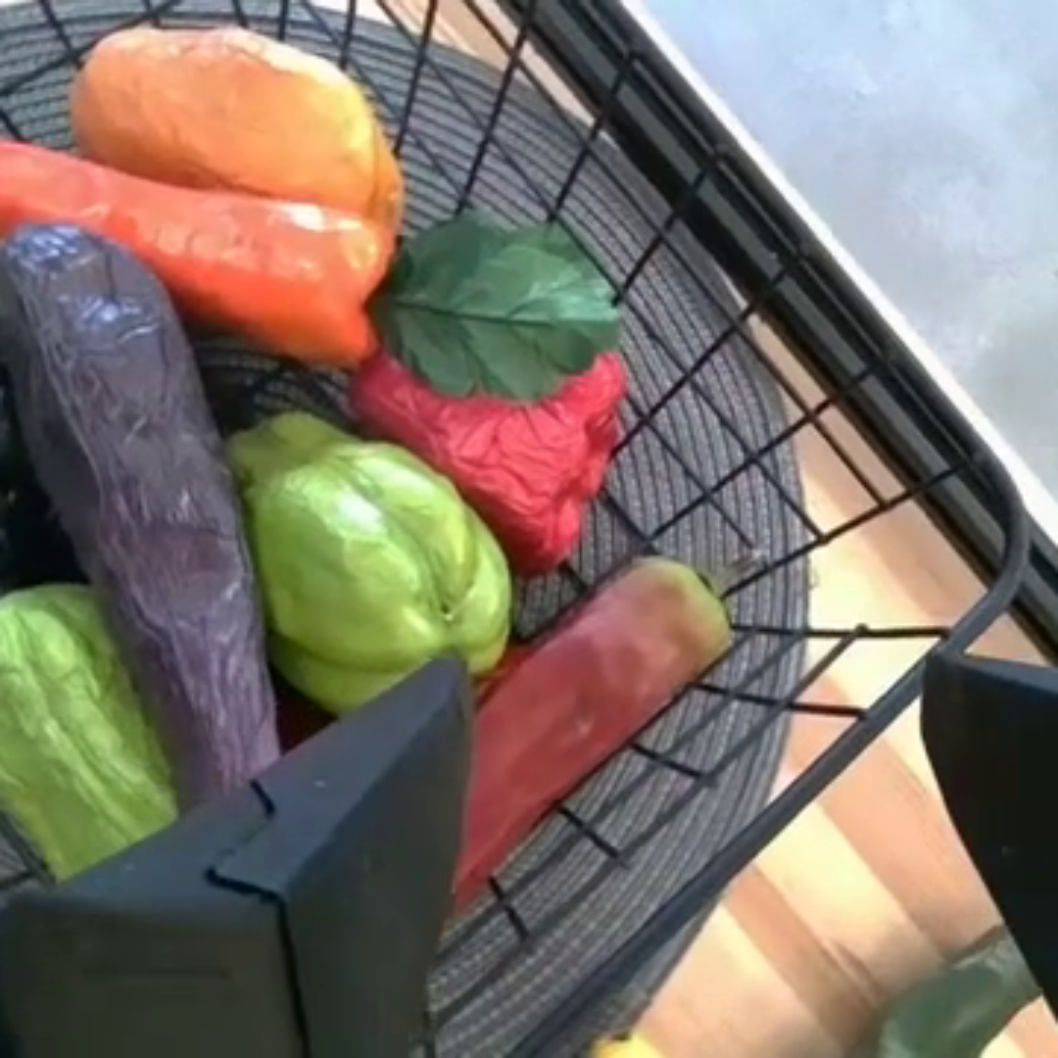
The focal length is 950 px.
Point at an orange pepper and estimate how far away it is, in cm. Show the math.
Location: (230, 121)
Edges: (77, 77), (392, 149)
Apparent span = √((392 − 77)² + (149 − 77)²) = 323 px
Physical span ≈ 8.4 cm
Distance = focal length × physical span / apparent span = 950 × 8.4 / 323 = 24.7 cm
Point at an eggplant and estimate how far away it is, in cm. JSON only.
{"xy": [130, 474], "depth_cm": 20.7}
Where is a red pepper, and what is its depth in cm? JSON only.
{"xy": [512, 427], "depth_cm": 24.9}
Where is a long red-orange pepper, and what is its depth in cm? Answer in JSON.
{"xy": [101, 207], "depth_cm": 23.7}
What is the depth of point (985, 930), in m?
0.31
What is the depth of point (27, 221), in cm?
23.8
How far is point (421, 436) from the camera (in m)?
0.25
